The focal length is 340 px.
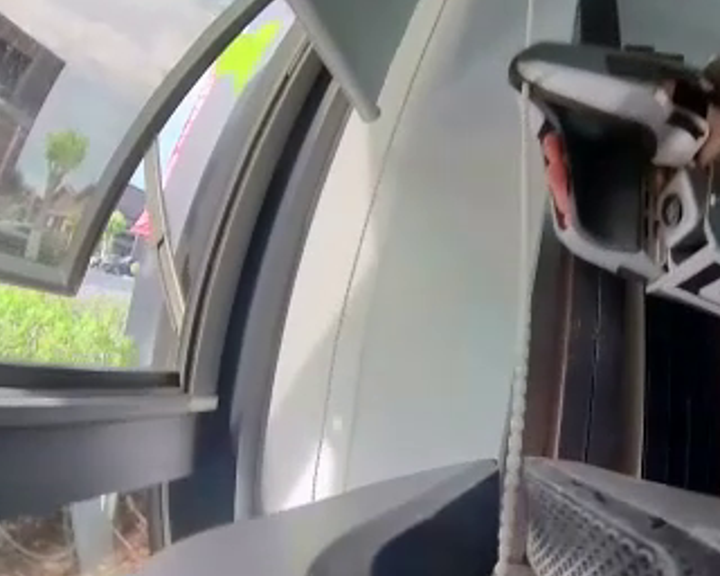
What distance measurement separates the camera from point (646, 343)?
335 mm

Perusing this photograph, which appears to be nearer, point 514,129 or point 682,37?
point 514,129

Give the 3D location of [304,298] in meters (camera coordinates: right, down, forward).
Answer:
(-0.057, 0.010, 0.371)

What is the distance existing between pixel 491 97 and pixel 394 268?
8.46 inches

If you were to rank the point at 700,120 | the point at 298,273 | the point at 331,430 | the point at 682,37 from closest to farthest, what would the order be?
the point at 700,120 → the point at 331,430 → the point at 298,273 → the point at 682,37

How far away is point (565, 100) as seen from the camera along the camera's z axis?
14.0 cm

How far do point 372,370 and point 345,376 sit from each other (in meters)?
0.03

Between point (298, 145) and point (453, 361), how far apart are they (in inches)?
11.02

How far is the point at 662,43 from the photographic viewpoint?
37.76 inches

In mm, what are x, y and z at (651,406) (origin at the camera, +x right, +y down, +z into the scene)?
(365, 161, 314)

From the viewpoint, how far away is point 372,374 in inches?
12.61

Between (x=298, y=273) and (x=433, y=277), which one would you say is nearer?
(x=433, y=277)

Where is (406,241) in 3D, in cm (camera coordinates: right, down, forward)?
(4.3, -4.5, 33.1)

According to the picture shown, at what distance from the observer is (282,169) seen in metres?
0.38

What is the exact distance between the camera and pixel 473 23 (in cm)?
36.2

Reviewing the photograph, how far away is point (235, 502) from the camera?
0.35 meters

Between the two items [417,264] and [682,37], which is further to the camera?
[682,37]

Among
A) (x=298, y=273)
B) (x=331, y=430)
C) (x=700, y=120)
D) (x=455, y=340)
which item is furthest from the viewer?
(x=298, y=273)

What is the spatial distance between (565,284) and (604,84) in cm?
24.2

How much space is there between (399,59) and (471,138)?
165 millimetres

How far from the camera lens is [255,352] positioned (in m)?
0.36

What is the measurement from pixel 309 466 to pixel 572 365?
0.29 metres

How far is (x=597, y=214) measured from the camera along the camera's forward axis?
15.8 centimetres
